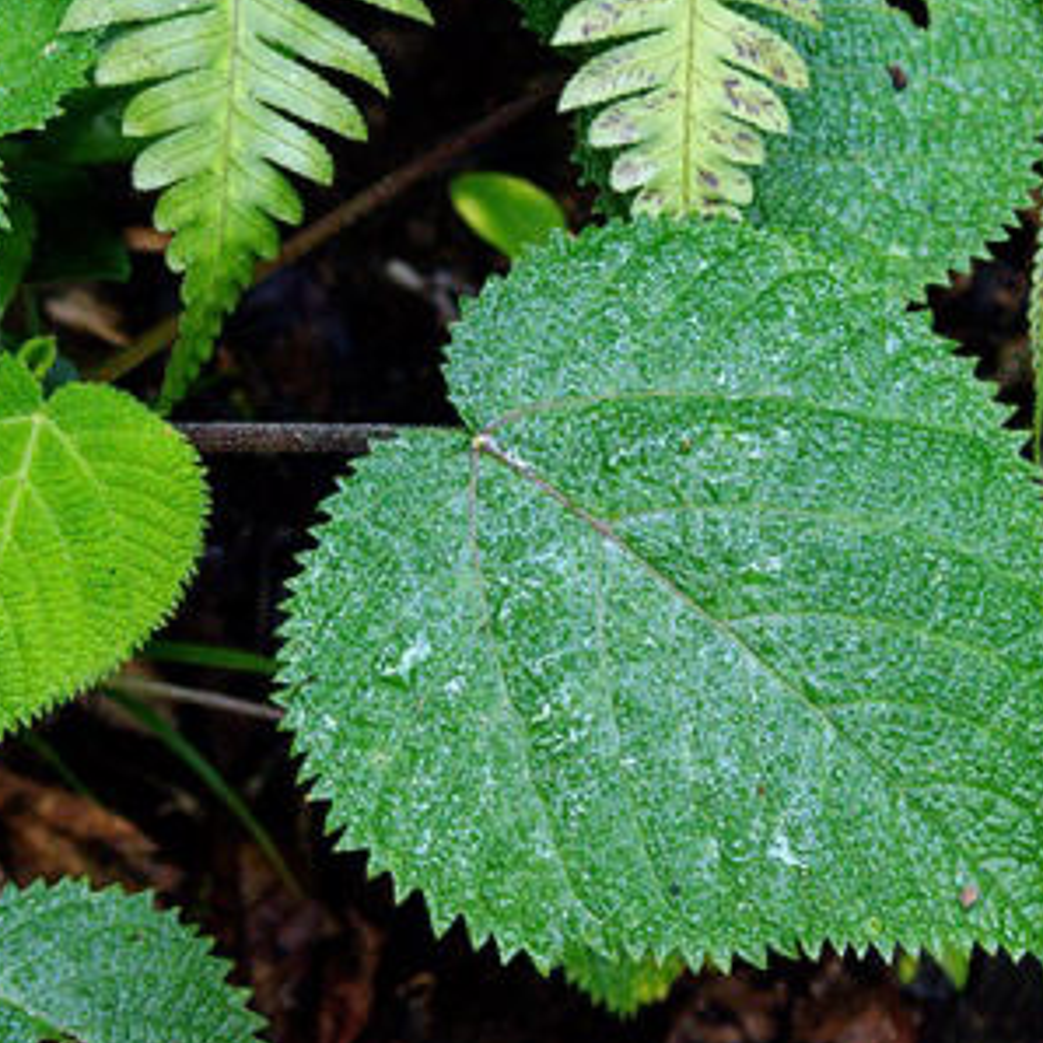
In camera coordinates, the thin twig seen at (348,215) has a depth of 55cm.
